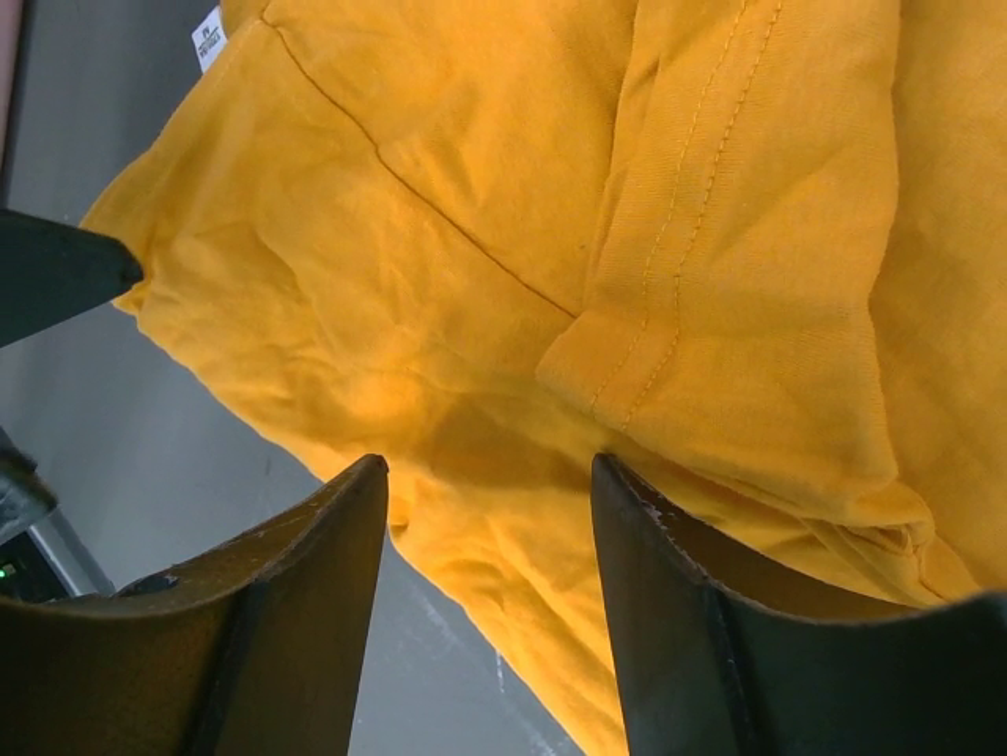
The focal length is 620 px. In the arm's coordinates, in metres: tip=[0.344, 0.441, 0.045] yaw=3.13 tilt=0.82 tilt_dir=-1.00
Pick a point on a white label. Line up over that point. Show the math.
White label: pixel (208, 38)
Going straight down, the gripper lands at: (511, 453)
Gap right in the image ≈ -0.095 m
Gap up in the image ≈ 0.109 m
Image right, in the arm's axes = (cos(yaw), sin(yaw)) = (cos(3.13), sin(3.13)) = (-1.000, 0.012)
Image up, in the arm's axes = (-sin(yaw), cos(yaw)) = (-0.012, -1.000)
Move = gap right × image right + gap up × image up = -0.095 × (-1.000, 0.012) + 0.109 × (-0.012, -1.000) = (0.094, -0.110) m
Goal = tip + move = (0.344, 0.441) + (0.094, -0.110) = (0.438, 0.331) m
Length of the move = √(0.094² + (-0.110)²) = 0.145 m
Lined up before moving (within 0.02 m)? 0.145 ≥ 0.02, so no
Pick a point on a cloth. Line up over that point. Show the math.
Cloth: pixel (491, 244)
Going straight down, the gripper lands at: (511, 453)
Gap right in the image ≈ -0.005 m
Gap up in the image ≈ 0.052 m
Image right, in the arm's axes = (cos(yaw), sin(yaw)) = (cos(3.13), sin(3.13)) = (-1.000, 0.012)
Image up, in the arm's axes = (-sin(yaw), cos(yaw)) = (-0.012, -1.000)
Move = gap right × image right + gap up × image up = -0.005 × (-1.000, 0.012) + 0.052 × (-0.012, -1.000) = (0.004, -0.052) m
Goal = tip + move = (0.344, 0.441) + (0.004, -0.052) = (0.348, 0.389) m
Length of the move = √(0.004² + (-0.052)²) = 0.052 m
Lined up before moving (within 0.02 m)? 0.052 ≥ 0.02, so no
